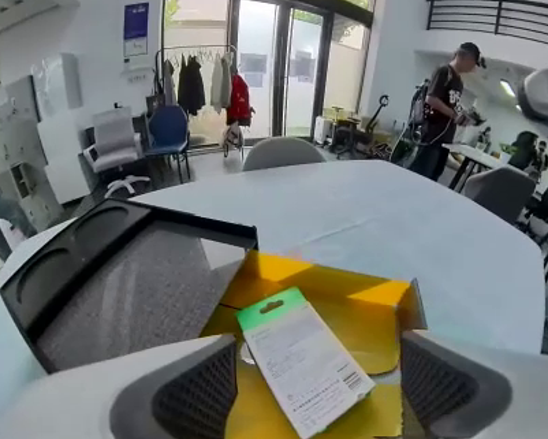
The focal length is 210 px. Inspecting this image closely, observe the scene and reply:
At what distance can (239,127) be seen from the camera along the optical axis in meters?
2.988

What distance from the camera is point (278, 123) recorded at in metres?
3.713

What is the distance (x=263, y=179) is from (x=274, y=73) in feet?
11.686

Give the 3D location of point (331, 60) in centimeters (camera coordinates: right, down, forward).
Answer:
(94.5, -304.9, 332.6)

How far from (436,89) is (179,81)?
9.678ft

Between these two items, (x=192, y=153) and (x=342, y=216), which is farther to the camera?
(x=192, y=153)

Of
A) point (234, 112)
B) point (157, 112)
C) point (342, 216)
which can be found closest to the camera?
point (342, 216)

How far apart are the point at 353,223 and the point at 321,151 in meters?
3.710

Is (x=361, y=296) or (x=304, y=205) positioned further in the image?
(x=304, y=205)

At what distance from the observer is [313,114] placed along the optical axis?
150.13 inches

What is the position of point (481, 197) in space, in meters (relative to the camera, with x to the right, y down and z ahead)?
(1.171, -0.153, 0.816)

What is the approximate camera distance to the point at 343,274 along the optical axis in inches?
8.27

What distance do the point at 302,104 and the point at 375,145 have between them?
1.572 m

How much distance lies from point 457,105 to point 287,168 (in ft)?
5.508

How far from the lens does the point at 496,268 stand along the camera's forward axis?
9.68 inches

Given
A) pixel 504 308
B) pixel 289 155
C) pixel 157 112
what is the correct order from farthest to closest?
pixel 157 112 > pixel 289 155 > pixel 504 308

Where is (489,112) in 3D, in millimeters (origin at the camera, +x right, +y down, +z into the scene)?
(5530, -3086, 3343)

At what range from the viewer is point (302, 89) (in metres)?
3.503

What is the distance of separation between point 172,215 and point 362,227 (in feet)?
1.051

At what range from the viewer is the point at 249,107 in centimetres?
287.1

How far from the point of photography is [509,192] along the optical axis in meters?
0.698

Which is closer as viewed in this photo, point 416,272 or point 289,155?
point 416,272

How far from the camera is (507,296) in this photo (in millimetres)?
195
